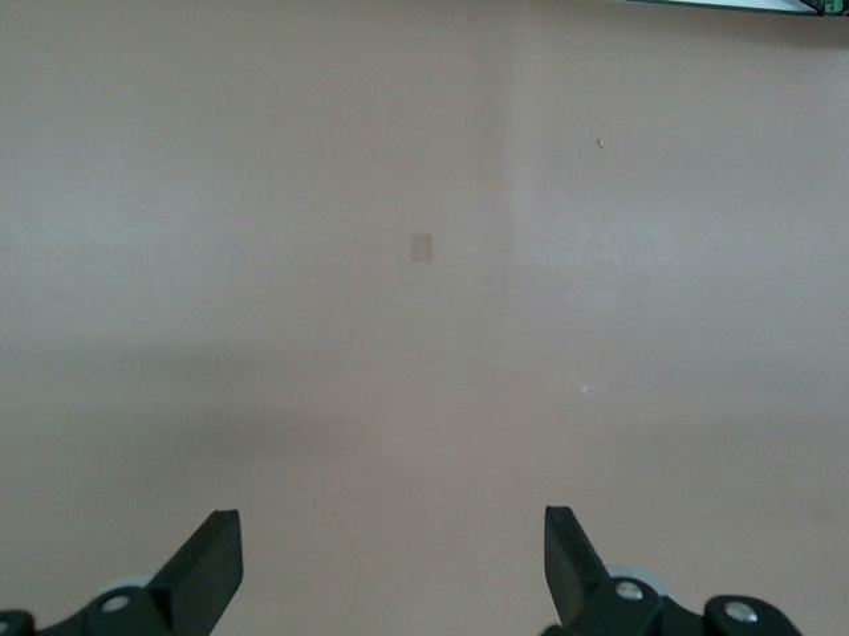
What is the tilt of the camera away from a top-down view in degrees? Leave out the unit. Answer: 5
